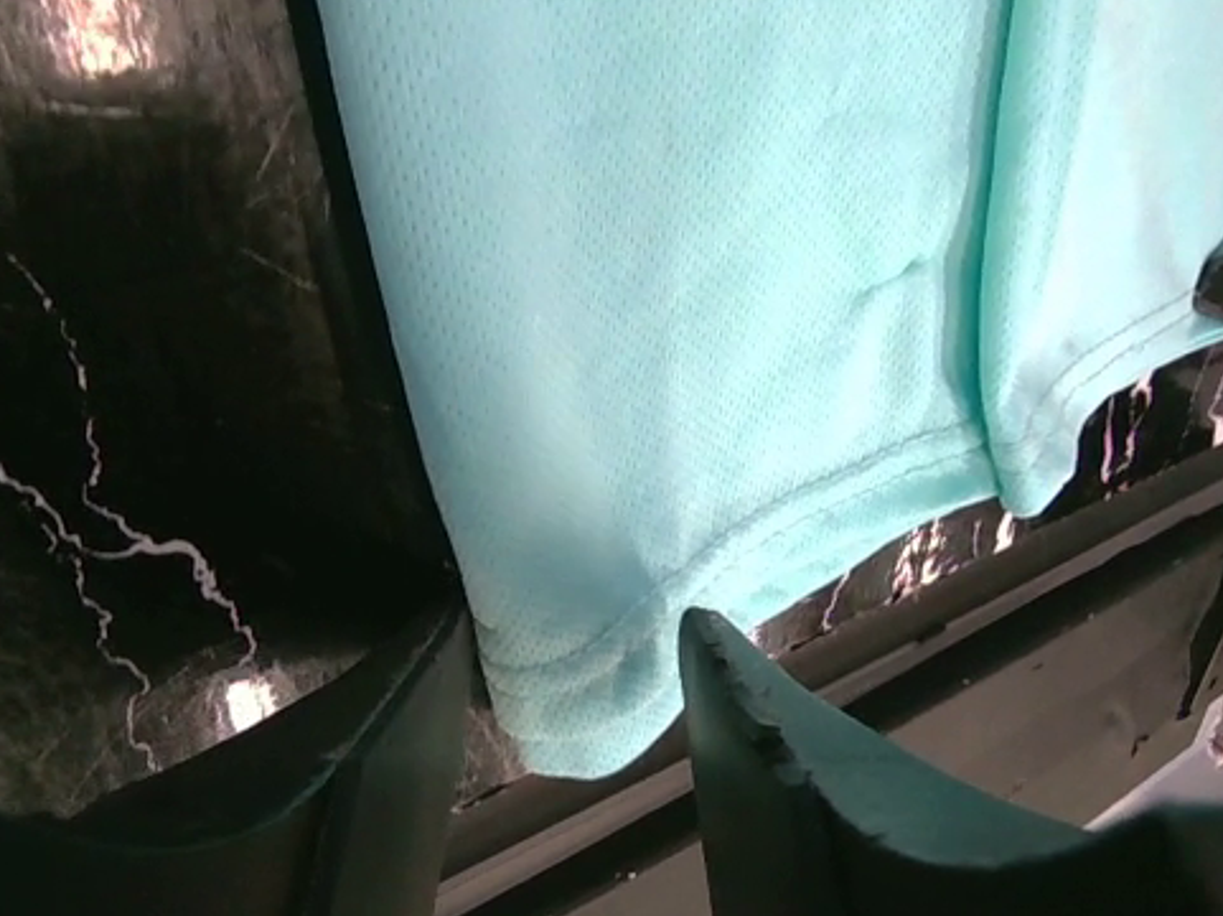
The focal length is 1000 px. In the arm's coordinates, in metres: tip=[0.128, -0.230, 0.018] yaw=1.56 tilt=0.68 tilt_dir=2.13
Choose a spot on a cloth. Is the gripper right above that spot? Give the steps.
Cloth: at (786, 202)
Going straight down, the gripper lands at: (554, 623)
Error right in the picture ~ 0.041 m
Error up in the picture ~ 0.058 m
Picture right, in the arm's axes = (cos(yaw), sin(yaw)) = (cos(1.56), sin(1.56)) = (0.011, 1.000)
Picture up, in the arm's axes = (-sin(yaw), cos(yaw)) = (-1.000, 0.011)
Move = error right * picture right + error up * picture up = 0.041 * (0.011, 1.000) + 0.058 * (-1.000, 0.011) = (-0.058, 0.042) m
Goal = tip + move = (0.128, -0.230) + (-0.058, 0.042) = (0.070, -0.188) m
Length of the move = sqrt((-0.058)**2 + 0.042**2) = 0.072 m
Lined up (within 0.02 m)? 0.072 >= 0.02, so no
